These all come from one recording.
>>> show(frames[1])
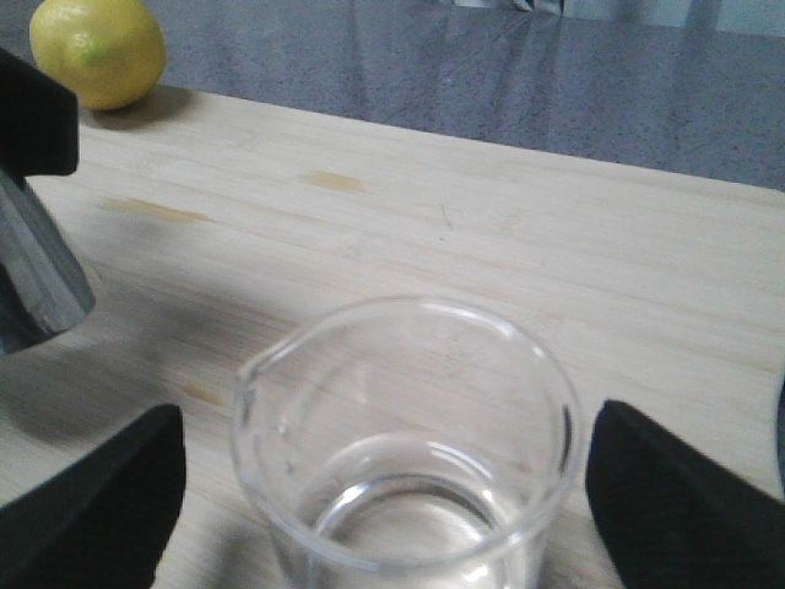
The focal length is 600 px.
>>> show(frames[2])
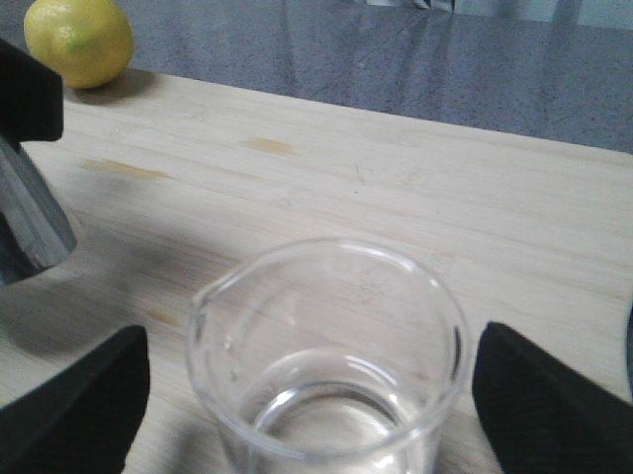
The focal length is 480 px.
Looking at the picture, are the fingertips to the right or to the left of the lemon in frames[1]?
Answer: Right
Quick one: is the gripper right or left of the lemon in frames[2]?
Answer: Right
